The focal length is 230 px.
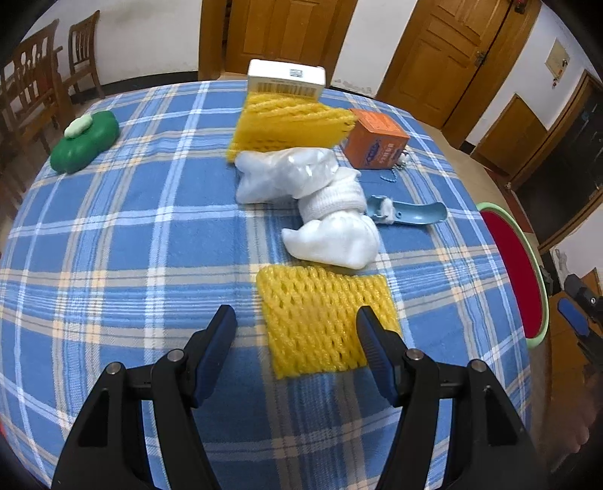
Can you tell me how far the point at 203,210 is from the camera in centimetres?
15.2

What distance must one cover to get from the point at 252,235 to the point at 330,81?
1702 mm

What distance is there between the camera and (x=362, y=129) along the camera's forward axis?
0.177 m

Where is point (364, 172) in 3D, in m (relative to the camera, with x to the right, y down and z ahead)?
(0.062, -0.074, 0.207)

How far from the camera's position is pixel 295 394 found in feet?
0.352

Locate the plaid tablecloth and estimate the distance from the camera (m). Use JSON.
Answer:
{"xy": [132, 245], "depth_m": 0.128}

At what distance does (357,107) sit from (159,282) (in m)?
0.330

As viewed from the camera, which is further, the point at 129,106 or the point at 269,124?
the point at 129,106

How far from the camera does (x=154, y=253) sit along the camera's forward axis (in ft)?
0.425

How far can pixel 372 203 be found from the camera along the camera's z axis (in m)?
0.169

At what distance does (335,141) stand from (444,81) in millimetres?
2202

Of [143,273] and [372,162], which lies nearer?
[143,273]

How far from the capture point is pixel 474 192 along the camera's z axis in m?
1.351

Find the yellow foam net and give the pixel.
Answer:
(324, 320)

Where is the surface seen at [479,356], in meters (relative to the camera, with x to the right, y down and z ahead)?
(0.150, 0.088, 0.133)

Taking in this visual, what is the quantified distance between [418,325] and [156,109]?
1.163 ft

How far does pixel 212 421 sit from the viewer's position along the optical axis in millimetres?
90

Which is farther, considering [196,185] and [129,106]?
[129,106]

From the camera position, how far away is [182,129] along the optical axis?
195 millimetres
